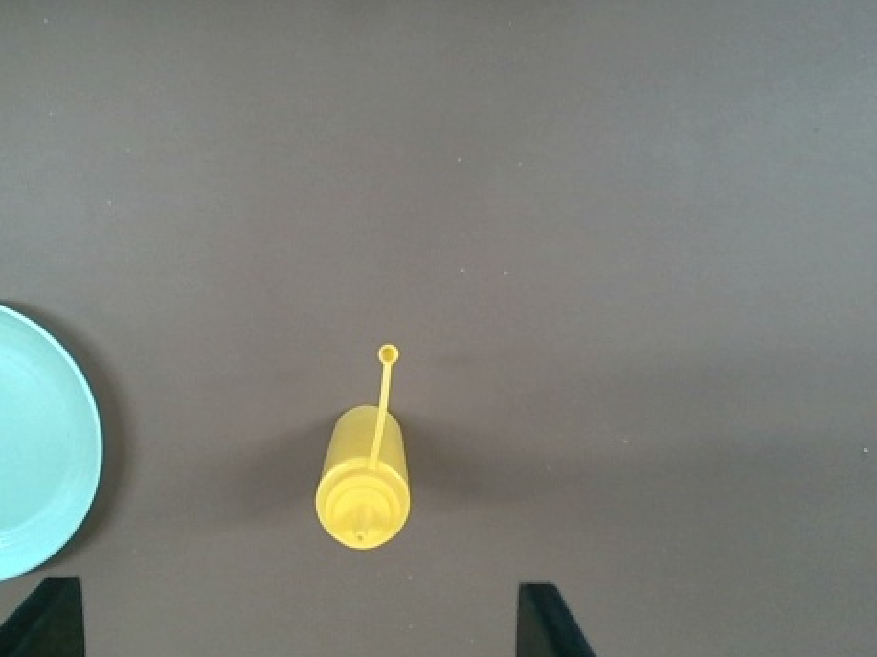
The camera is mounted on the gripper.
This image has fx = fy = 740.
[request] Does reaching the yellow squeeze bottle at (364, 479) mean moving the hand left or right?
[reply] Right, no doubt.
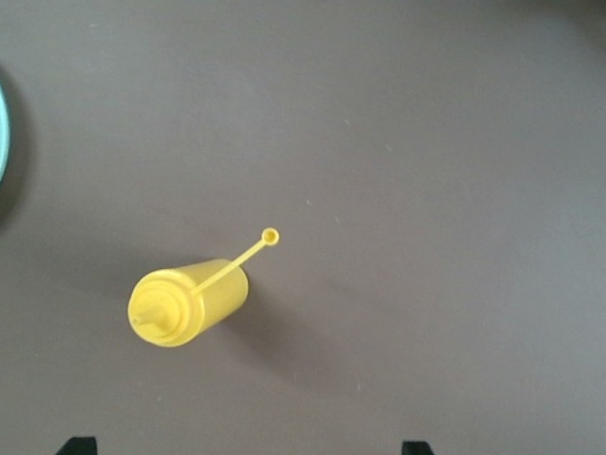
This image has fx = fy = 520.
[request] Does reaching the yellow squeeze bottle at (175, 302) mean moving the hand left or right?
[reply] Left, no doubt.
